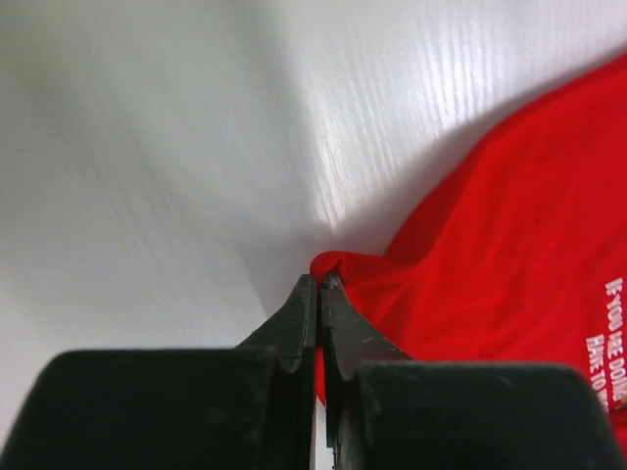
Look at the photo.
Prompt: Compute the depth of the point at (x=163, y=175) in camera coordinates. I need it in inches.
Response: 5.4

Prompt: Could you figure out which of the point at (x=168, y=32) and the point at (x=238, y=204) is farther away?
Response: point at (x=238, y=204)

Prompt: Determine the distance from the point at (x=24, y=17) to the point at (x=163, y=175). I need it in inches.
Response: 2.3

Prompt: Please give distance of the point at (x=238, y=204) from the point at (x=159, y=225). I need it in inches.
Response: 1.2

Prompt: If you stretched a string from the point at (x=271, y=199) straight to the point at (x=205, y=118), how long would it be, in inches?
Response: 1.5

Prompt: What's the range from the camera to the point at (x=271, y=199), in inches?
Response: 5.8

